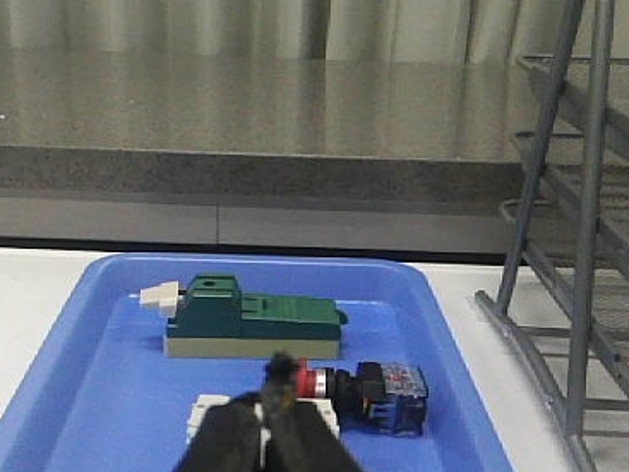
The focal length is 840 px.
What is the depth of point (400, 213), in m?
0.71
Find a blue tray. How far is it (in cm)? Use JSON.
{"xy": [53, 438], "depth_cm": 45.5}
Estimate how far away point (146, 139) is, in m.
0.73
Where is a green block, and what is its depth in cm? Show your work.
Pixel: (242, 318)
Edge pixels: (172, 315), (345, 315)
Apparent size = 345 - 172 = 173 px
Physical size ~ 11.4 cm
Depth = focal length * physical size / apparent size = 840 * 11.4 / 173 = 55.4 cm
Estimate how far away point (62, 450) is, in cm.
45.2
